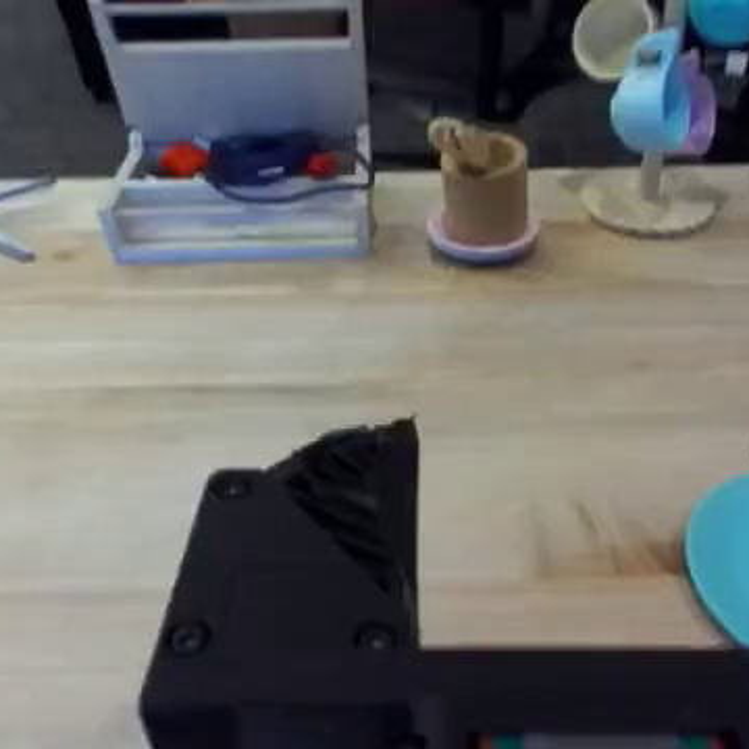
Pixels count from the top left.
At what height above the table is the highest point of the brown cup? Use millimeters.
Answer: Its top is 69 millimetres up.
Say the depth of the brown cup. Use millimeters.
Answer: The brown cup sits about 507 millimetres away.
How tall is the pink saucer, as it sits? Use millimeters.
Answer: It's 15 millimetres tall.
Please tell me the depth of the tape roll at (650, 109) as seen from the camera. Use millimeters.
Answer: That's 487 millimetres.
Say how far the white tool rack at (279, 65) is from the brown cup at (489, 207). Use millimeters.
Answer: roughly 191 millimetres
